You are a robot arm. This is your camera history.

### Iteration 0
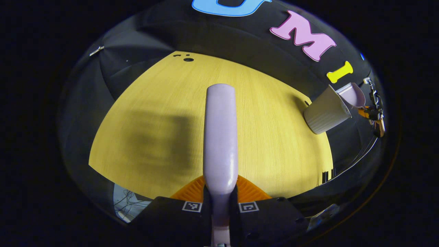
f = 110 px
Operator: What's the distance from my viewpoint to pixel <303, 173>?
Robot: ~28.2 centimetres
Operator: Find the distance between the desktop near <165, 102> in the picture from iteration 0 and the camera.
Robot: ~28.7 centimetres

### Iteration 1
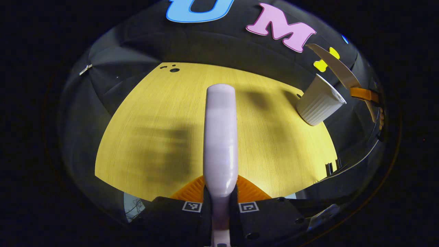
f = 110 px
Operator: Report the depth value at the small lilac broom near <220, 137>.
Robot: ~11.4 centimetres
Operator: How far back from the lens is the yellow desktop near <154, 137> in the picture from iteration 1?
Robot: ~26.3 centimetres
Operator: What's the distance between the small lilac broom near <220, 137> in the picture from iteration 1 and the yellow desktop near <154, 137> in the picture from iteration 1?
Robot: ~23.5 centimetres
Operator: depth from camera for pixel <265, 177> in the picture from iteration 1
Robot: ~25.1 centimetres
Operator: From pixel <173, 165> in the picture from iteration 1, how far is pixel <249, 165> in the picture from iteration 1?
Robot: ~19.3 centimetres
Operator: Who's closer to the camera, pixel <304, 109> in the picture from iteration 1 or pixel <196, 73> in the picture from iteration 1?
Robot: pixel <304, 109> in the picture from iteration 1
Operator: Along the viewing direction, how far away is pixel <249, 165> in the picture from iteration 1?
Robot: ~26.5 centimetres
